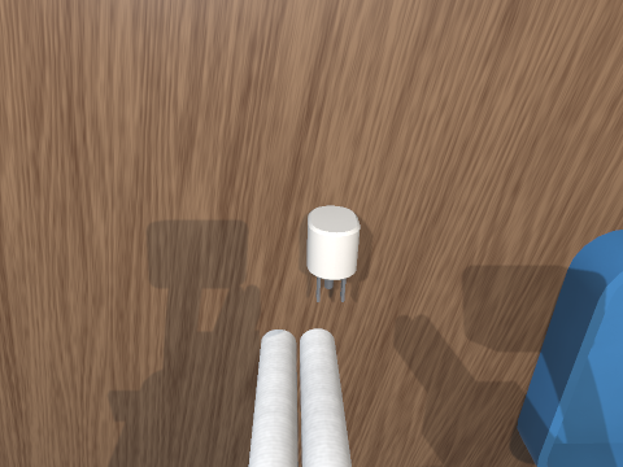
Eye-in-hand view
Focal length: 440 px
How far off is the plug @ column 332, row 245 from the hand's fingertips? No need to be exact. 11 cm
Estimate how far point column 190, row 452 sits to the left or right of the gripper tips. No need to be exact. 8 cm left
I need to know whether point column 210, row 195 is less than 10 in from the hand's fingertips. yes
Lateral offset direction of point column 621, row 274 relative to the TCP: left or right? right
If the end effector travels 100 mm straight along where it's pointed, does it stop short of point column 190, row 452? yes
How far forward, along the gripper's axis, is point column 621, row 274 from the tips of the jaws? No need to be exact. 11 cm
